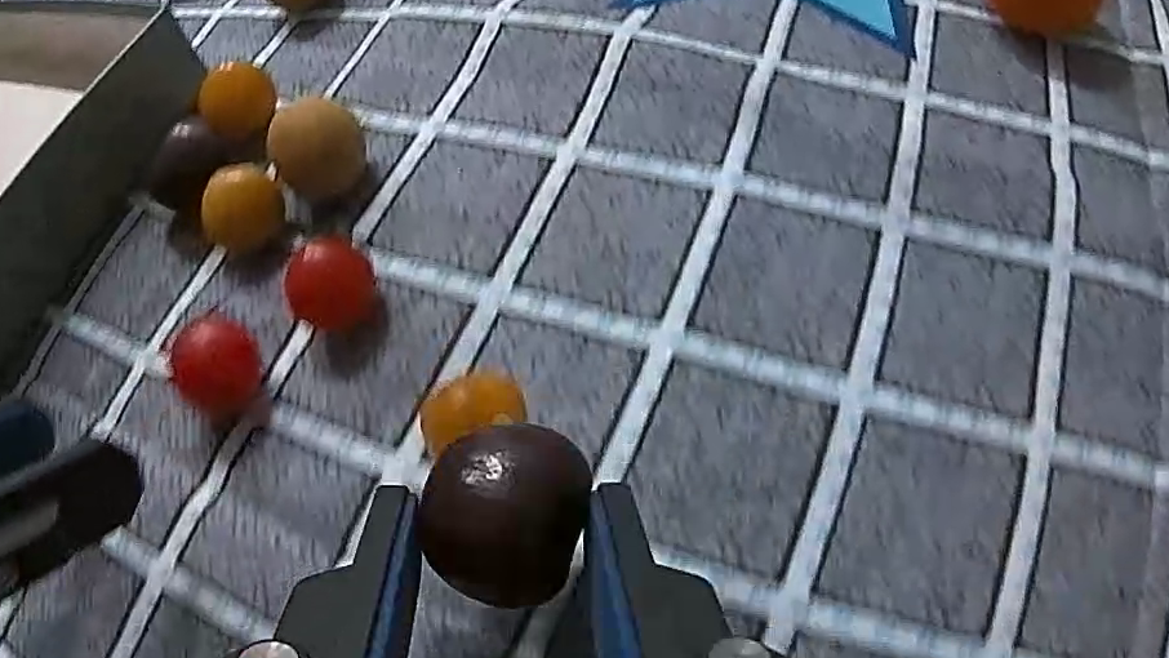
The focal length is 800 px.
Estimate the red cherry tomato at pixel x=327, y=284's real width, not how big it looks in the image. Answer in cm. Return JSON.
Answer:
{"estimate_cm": 2.0}
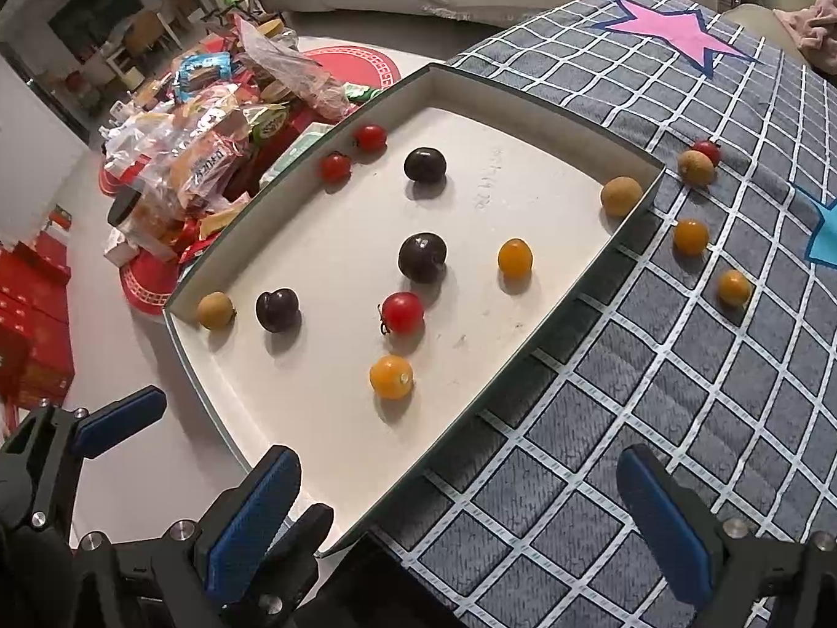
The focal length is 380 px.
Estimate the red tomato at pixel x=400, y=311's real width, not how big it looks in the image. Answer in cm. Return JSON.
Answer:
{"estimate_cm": 2.3}
